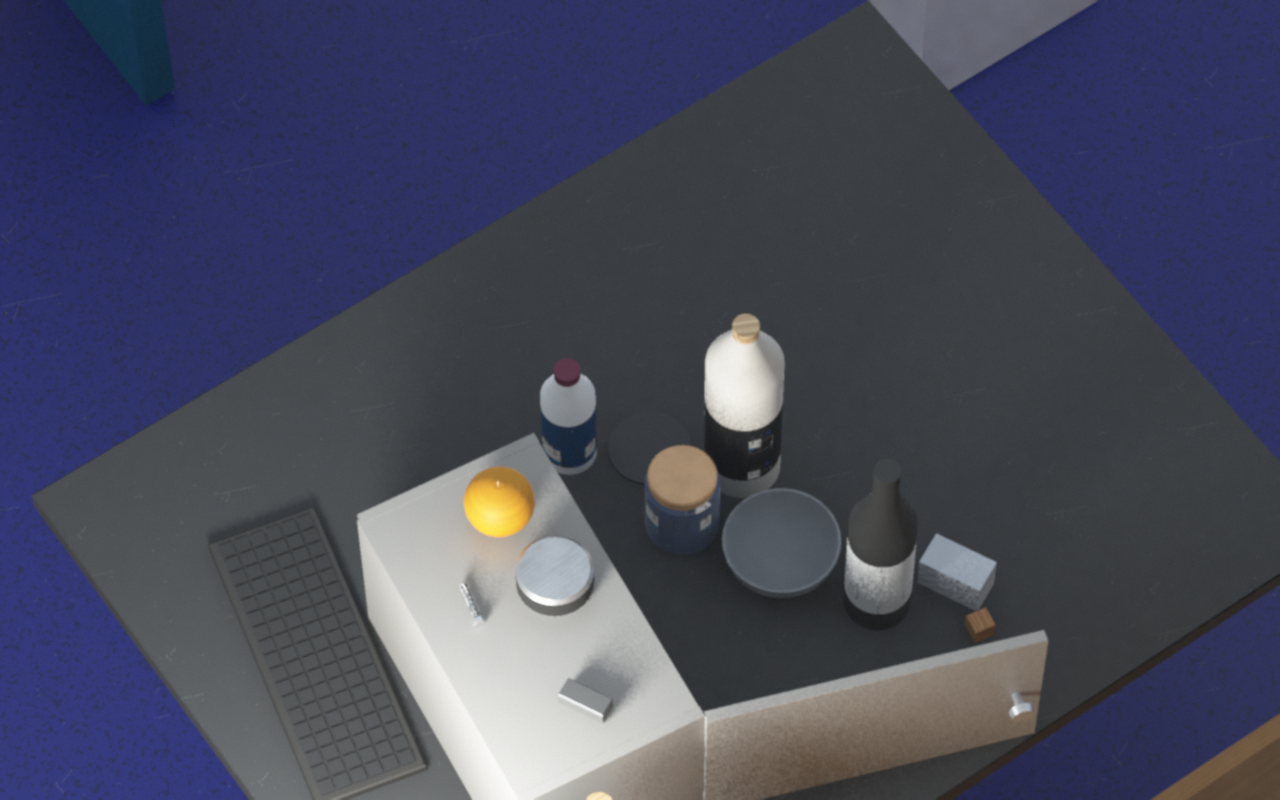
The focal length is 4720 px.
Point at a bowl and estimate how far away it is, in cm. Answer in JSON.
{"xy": [781, 542], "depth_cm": 540.4}
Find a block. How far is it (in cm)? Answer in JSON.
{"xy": [585, 700], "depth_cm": 503.2}
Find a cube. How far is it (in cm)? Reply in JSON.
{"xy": [980, 625], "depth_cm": 532.6}
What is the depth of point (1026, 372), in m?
5.522
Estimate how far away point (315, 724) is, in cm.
527.6
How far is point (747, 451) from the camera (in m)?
5.345
